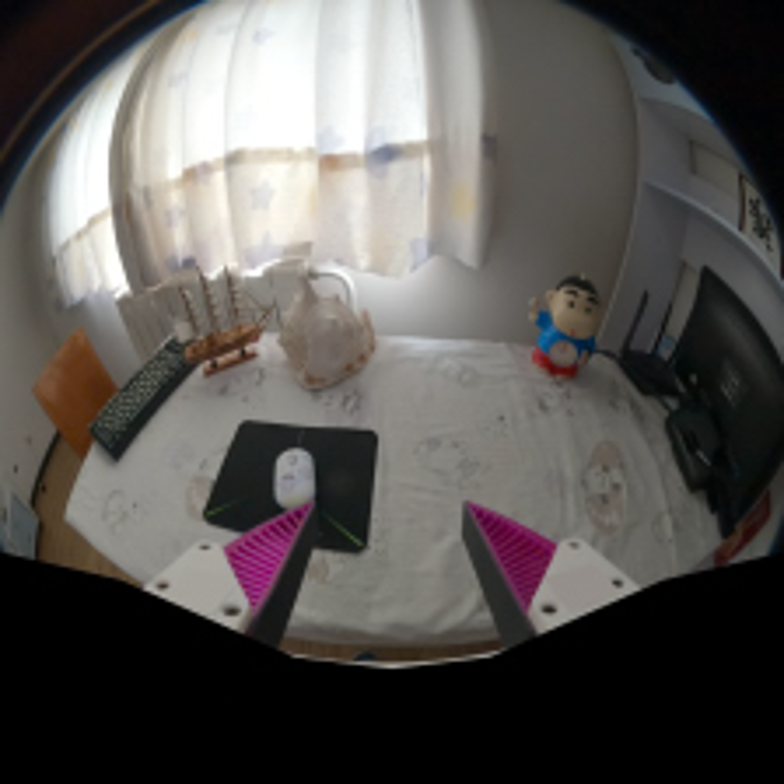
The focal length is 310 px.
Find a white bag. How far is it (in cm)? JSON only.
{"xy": [323, 344], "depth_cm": 53.3}
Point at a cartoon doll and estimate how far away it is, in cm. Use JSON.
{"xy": [565, 344], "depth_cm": 56.1}
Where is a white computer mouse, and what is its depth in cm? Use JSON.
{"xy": [295, 474], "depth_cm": 40.3}
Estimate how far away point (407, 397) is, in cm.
56.5
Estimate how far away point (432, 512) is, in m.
0.403
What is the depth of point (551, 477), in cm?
44.0
